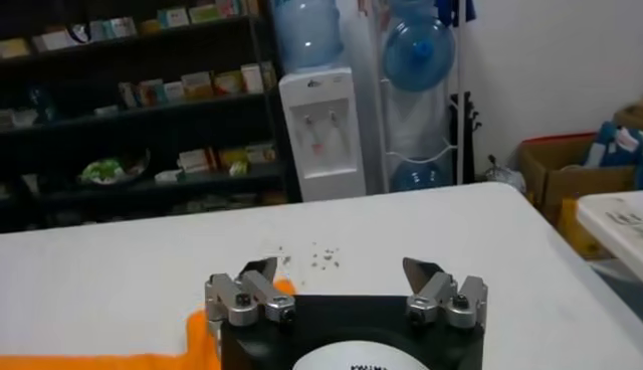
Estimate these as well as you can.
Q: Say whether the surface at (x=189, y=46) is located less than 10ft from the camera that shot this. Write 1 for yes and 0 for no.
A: 1
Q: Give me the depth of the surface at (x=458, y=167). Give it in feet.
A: 4.8
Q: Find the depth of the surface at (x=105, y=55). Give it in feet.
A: 5.5
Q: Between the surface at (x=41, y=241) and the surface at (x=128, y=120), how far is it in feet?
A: 4.6
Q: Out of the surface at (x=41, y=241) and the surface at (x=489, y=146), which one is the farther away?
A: surface at (x=489, y=146)
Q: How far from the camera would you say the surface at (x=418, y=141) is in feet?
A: 5.7
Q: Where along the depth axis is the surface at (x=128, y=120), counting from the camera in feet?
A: 5.9
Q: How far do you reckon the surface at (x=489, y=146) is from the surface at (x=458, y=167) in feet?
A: 1.4
